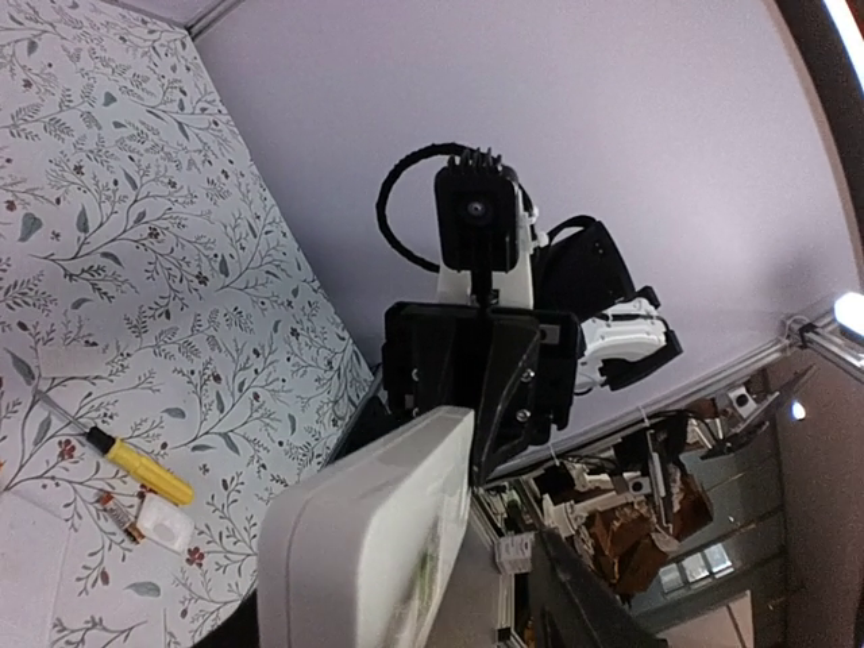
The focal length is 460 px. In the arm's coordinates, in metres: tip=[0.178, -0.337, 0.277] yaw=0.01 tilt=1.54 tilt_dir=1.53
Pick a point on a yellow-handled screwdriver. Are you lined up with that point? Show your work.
Yellow-handled screwdriver: pixel (115, 451)
Where the gripper would land if lowered vertically: (22, 605)
Offset right in the picture ≈ -0.004 m
Offset up in the picture ≈ 0.129 m
Picture right, in the arm's axes = (cos(yaw), sin(yaw)) = (cos(0.01), sin(0.01)) = (1.000, 0.010)
Picture up, in the arm's axes = (-sin(yaw), cos(yaw)) = (-0.010, 1.000)
Move = offset right · picture right + offset up · picture up = -0.004 · (1.000, 0.010) + 0.129 · (-0.010, 1.000) = (-0.005, 0.129) m
Target = tip + move = (0.178, -0.337) + (-0.005, 0.129) = (0.173, -0.208) m
Length of the move = √((-0.005)² + 0.129²) = 0.129 m
Lined up (within 0.02 m)? 0.129 ≥ 0.02, so no
